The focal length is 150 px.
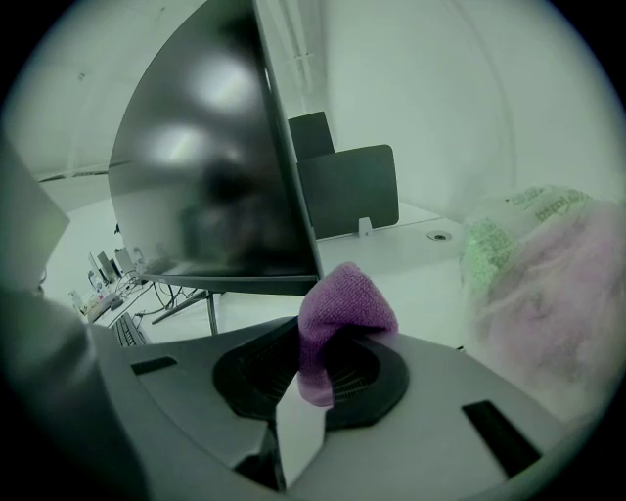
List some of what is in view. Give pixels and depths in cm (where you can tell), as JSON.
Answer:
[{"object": "bag", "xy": [548, 285]}, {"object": "cloth", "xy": [341, 308], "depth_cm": 7.3}]

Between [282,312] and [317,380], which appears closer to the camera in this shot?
[317,380]

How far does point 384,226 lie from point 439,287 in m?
0.317

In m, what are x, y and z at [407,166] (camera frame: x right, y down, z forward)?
(0.529, -0.437, 0.674)

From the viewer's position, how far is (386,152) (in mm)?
354

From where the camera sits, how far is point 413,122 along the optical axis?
50.0 centimetres

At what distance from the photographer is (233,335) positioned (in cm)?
6.9

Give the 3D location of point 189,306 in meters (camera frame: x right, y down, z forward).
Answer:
(-0.345, 0.172, 0.328)

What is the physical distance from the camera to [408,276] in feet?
0.865

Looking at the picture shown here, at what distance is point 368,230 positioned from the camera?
0.469m

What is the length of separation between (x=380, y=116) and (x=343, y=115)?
125.0 cm

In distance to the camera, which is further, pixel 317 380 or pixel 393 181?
pixel 393 181

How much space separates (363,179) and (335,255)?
0.794ft

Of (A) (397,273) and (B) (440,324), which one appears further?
(A) (397,273)

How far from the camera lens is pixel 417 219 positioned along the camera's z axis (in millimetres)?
496

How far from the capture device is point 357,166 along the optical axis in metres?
0.389

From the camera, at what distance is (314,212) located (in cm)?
47.6

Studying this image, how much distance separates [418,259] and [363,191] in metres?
0.251
